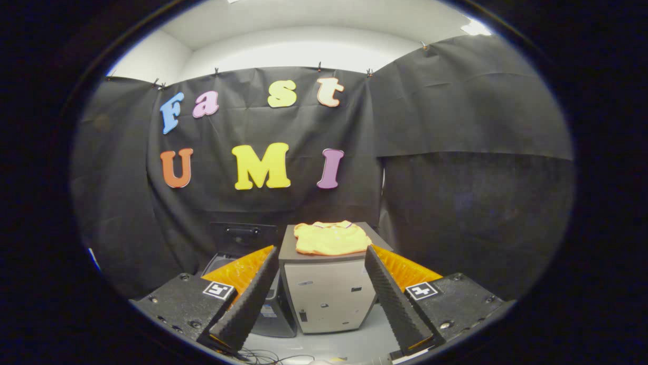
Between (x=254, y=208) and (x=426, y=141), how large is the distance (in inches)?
42.41

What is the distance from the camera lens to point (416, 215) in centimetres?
78.4

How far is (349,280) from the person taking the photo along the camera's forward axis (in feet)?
1.75

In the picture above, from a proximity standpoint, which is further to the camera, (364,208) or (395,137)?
(364,208)

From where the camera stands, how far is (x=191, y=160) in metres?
0.89

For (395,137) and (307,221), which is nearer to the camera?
(395,137)

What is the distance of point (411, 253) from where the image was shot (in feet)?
2.61

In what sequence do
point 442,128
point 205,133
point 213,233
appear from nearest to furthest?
1. point 442,128
2. point 213,233
3. point 205,133

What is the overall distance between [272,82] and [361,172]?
920 millimetres

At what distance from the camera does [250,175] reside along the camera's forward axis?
986 millimetres

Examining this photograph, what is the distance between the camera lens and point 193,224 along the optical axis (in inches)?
37.73

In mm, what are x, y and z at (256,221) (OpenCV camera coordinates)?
(-450, 299, 1054)

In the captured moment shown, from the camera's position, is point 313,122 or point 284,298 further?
point 313,122

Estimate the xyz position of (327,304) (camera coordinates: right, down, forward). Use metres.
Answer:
(0.015, 0.617, 0.560)

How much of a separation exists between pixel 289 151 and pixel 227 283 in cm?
99.3

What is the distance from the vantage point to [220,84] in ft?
2.66

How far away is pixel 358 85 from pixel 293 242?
47.94 inches

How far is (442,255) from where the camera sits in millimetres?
589

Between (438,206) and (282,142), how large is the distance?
37.26 inches

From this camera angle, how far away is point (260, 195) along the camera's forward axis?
102.3 cm

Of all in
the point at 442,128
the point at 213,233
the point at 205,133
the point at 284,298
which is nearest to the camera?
the point at 442,128

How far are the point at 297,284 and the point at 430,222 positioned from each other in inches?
26.51

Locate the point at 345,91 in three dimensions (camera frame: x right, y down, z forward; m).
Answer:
(0.147, -0.732, 1.026)
